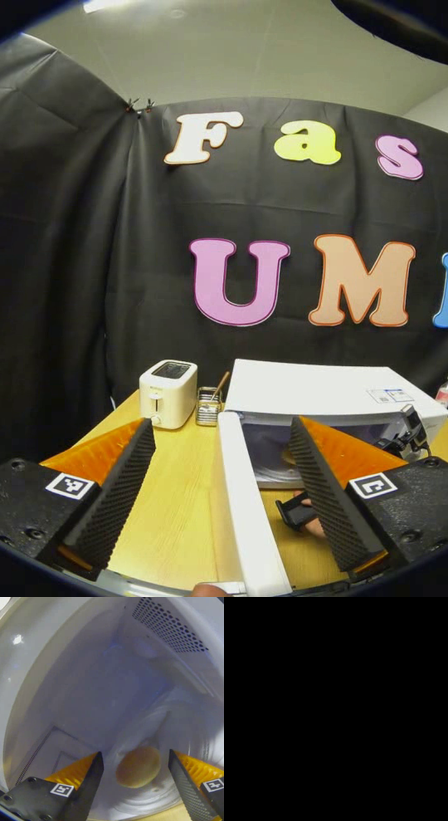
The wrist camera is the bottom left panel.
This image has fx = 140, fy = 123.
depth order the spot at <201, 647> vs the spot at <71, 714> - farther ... spot at <71, 714>
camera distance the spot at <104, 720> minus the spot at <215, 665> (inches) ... 9.4
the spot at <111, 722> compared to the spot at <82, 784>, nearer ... spot at <82, 784>
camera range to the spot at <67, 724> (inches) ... 11.9
